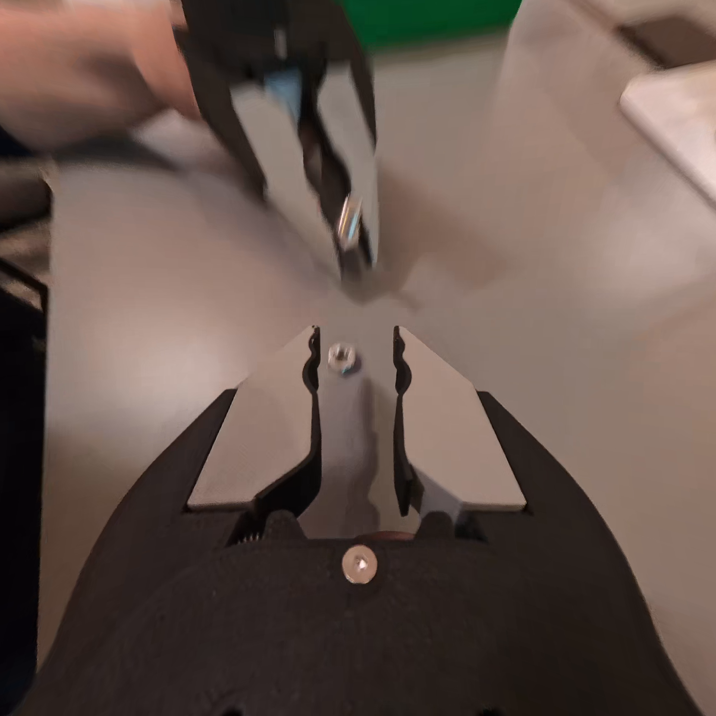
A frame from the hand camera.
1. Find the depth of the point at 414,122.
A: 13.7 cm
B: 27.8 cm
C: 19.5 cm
B
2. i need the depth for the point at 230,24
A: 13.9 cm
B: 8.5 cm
A
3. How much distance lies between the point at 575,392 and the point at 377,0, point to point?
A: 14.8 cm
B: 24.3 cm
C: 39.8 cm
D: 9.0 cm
C
